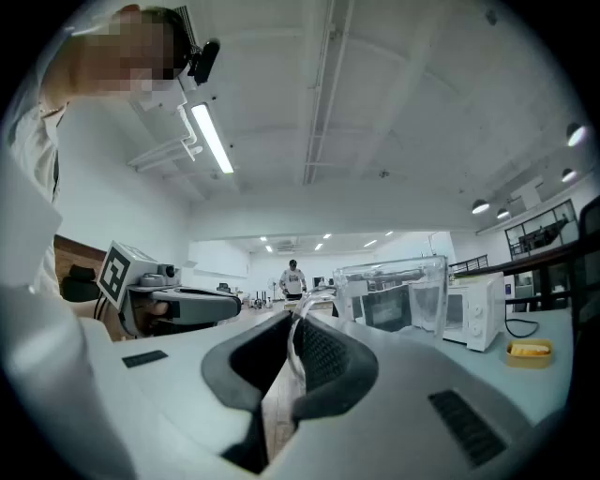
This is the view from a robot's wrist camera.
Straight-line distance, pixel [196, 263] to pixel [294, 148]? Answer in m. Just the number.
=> 3.35
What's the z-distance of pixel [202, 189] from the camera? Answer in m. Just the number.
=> 2.94
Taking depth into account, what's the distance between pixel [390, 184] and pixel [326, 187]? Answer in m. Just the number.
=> 1.93
